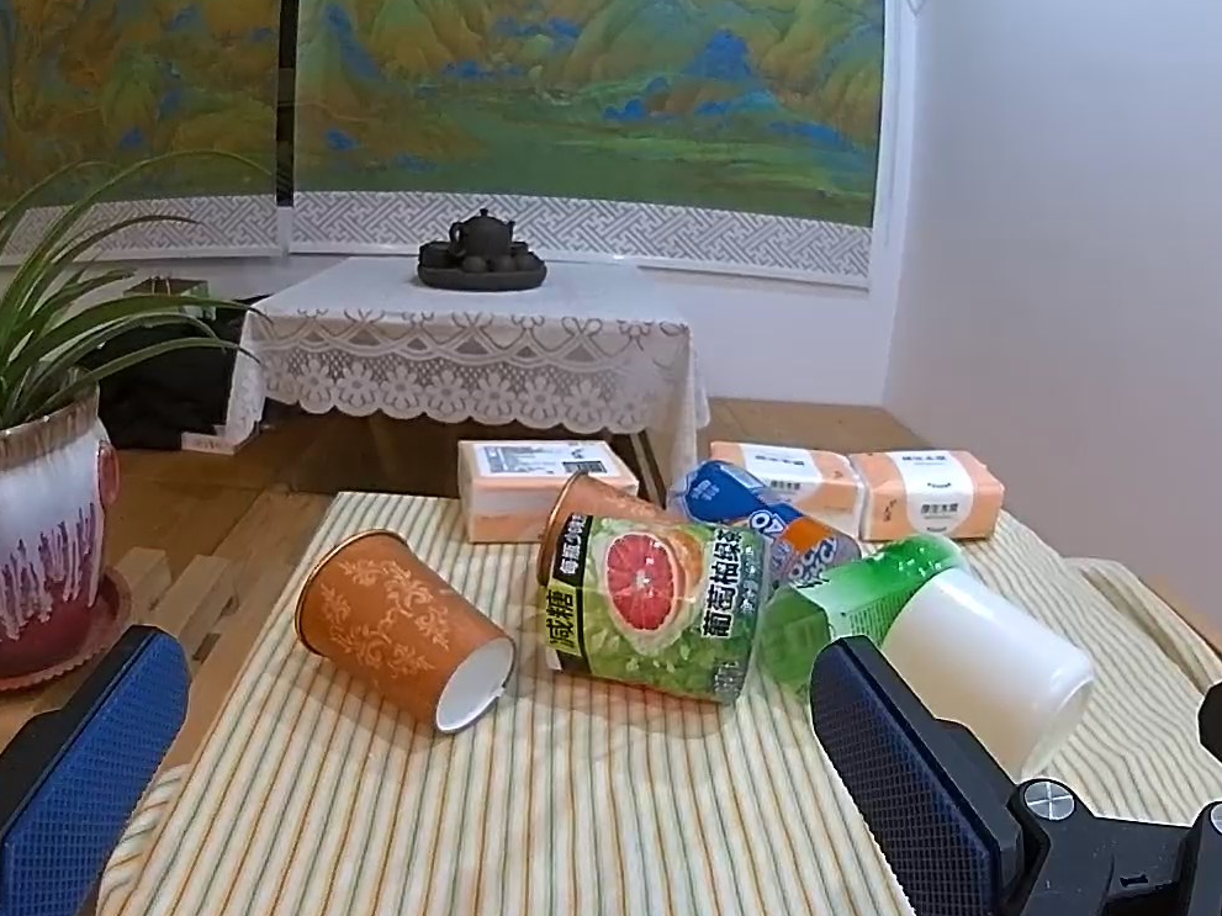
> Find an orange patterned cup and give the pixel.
(400, 628)
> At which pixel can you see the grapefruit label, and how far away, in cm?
(650, 604), 32.7 cm
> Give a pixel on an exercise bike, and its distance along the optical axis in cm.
I can't spot any exercise bike.
